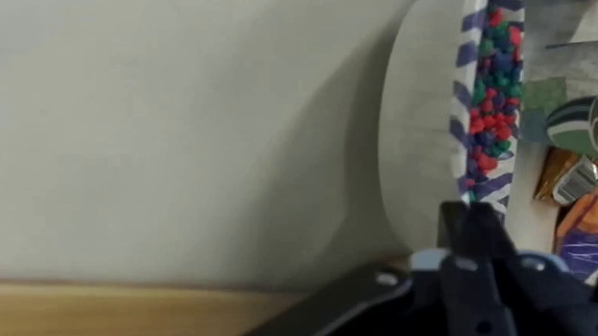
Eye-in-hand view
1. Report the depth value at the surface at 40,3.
134 millimeters
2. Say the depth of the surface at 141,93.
155 millimeters
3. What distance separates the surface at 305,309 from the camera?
108 millimeters
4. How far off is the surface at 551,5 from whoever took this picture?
359 millimeters
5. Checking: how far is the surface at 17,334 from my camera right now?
132 millimeters
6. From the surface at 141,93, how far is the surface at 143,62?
8 millimeters
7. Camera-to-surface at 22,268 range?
139 millimeters
